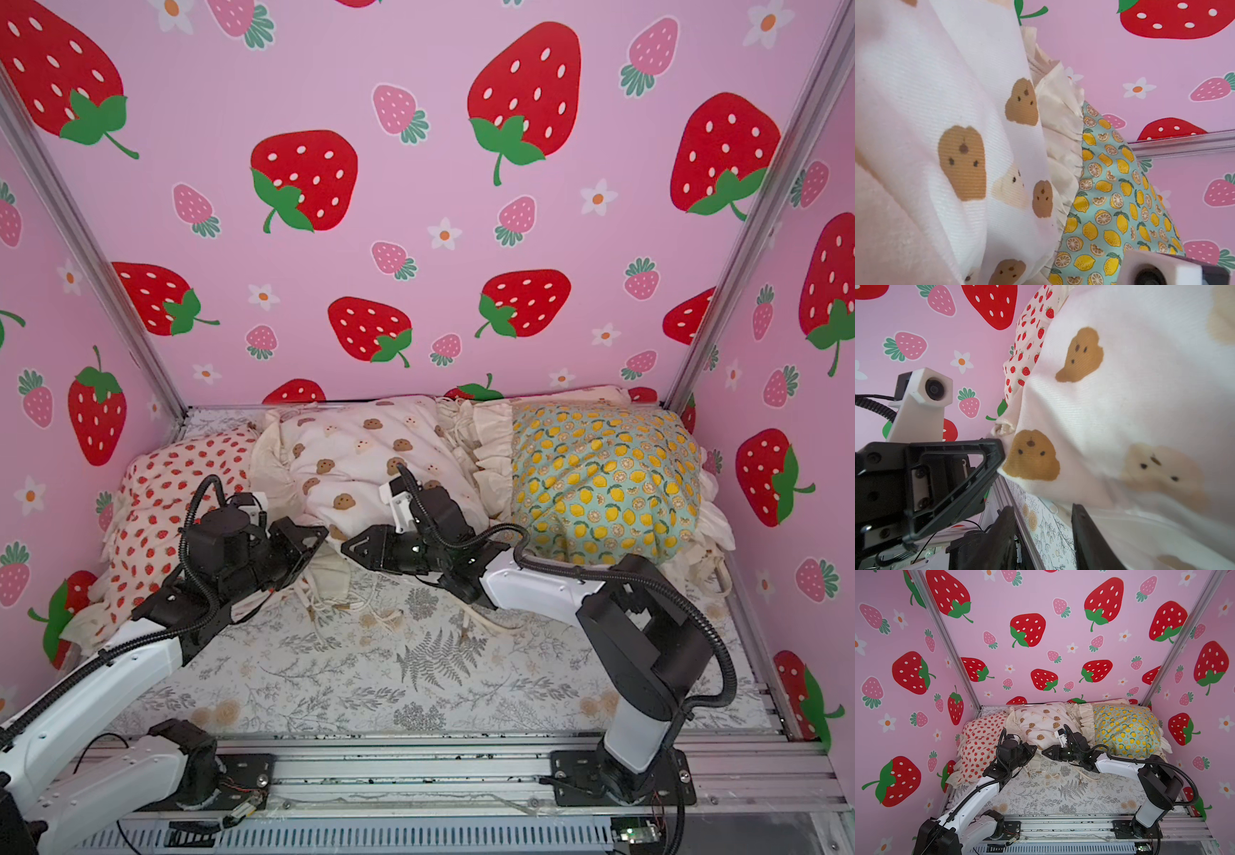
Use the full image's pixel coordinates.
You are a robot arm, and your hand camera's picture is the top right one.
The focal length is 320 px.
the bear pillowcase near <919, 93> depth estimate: 14.9 cm.
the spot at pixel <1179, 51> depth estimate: 66.0 cm.
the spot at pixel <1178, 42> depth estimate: 64.2 cm.
